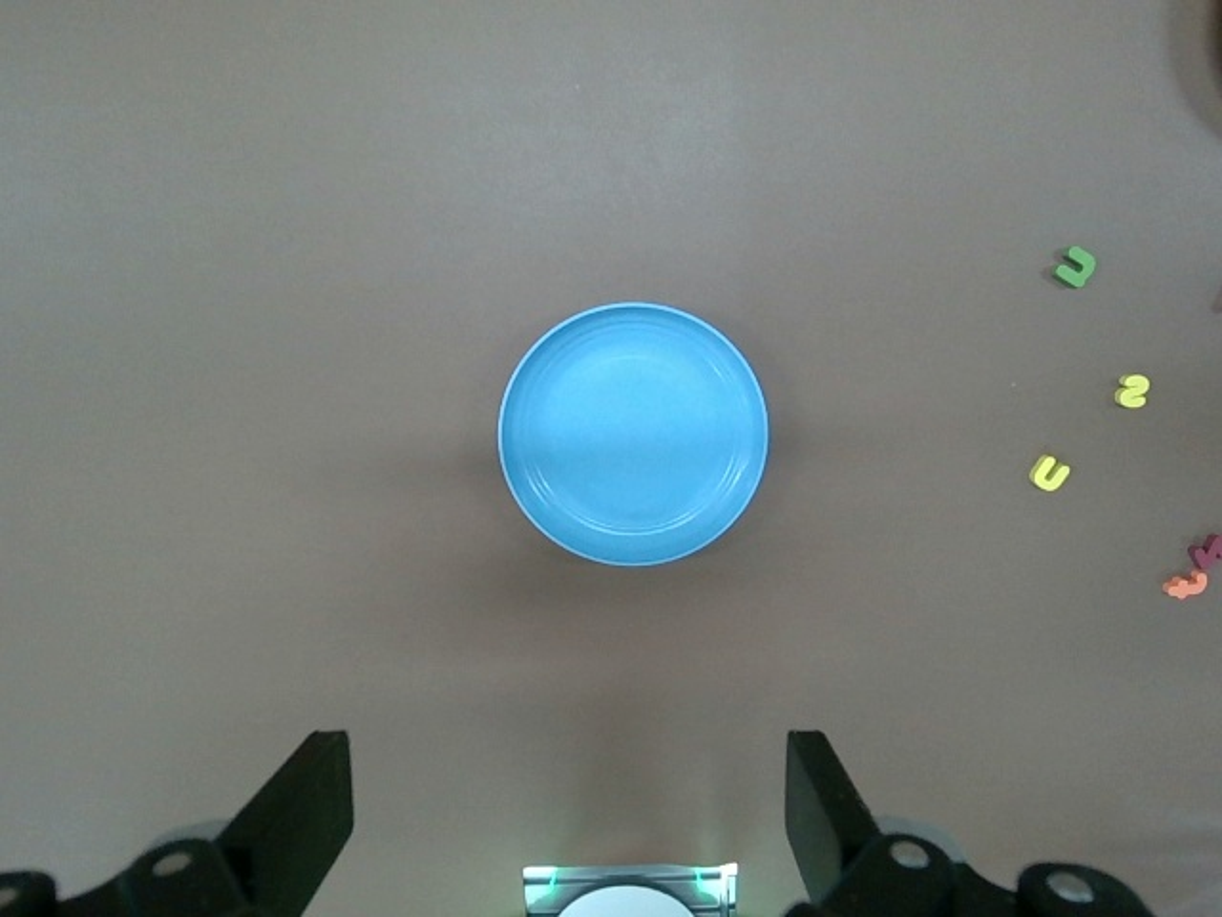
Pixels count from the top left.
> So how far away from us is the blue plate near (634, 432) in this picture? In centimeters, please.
That's 55.8 centimeters.
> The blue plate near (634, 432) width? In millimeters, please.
Looks like 198 millimeters.
